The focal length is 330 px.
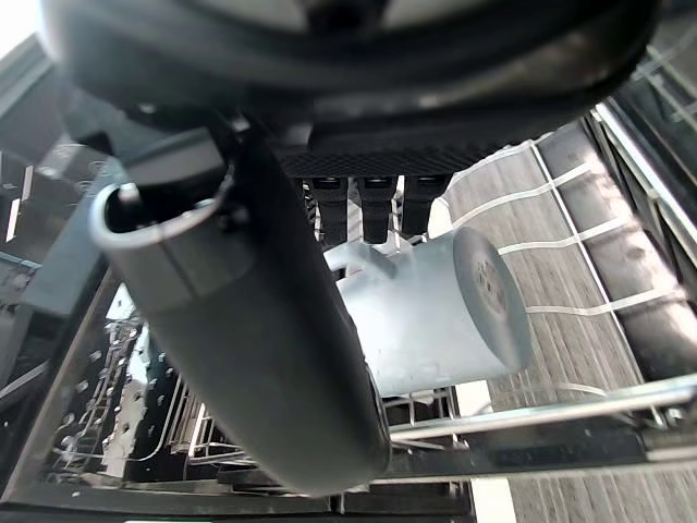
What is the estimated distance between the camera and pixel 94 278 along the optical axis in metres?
0.255

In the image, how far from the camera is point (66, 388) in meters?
0.222

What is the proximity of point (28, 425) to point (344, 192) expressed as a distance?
0.245m

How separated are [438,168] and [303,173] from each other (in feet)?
0.111

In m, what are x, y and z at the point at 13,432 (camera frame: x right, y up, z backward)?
(-0.203, -0.098, -0.190)

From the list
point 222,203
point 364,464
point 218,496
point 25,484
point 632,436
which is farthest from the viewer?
point 218,496

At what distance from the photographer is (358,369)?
6.9cm

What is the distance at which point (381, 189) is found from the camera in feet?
0.418

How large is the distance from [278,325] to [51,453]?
25.8 centimetres

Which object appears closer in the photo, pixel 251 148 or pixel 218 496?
pixel 251 148

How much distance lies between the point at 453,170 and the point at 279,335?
0.058 meters

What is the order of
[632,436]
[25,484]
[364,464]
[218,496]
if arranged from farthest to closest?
[218,496]
[25,484]
[632,436]
[364,464]

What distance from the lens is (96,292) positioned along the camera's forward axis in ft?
0.835

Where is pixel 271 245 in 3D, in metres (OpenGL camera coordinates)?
(-0.013, 0.003, -0.050)

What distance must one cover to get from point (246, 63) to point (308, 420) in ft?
0.192

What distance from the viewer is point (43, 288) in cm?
22.6

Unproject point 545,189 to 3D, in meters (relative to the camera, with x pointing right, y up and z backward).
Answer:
(0.389, 0.160, -0.666)

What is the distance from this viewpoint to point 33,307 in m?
0.219

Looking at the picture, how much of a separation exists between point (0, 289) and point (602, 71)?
0.313 m

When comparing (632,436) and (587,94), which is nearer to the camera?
(587,94)

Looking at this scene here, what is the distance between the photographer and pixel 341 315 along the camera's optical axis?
2.57 inches

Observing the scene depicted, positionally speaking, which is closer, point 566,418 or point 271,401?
point 271,401

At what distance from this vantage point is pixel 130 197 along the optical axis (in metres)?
0.048
